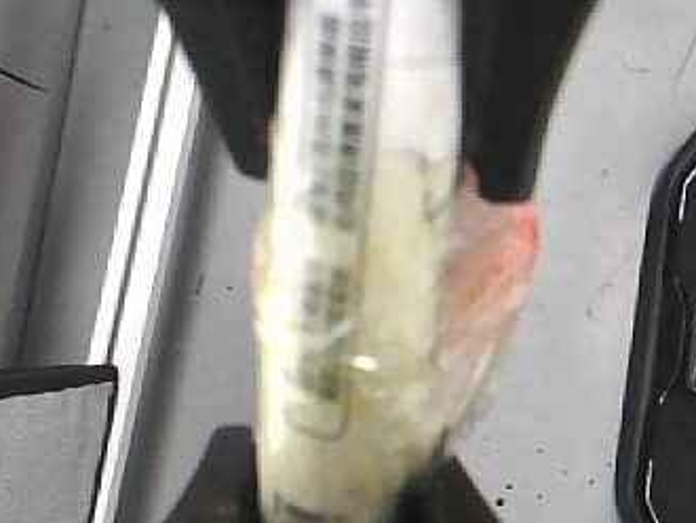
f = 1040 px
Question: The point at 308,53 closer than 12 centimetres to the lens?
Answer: yep

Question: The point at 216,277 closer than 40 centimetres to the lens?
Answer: nope

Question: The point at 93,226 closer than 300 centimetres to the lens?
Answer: yep

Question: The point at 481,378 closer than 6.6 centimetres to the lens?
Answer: nope

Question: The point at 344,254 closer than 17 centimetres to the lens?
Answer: yep

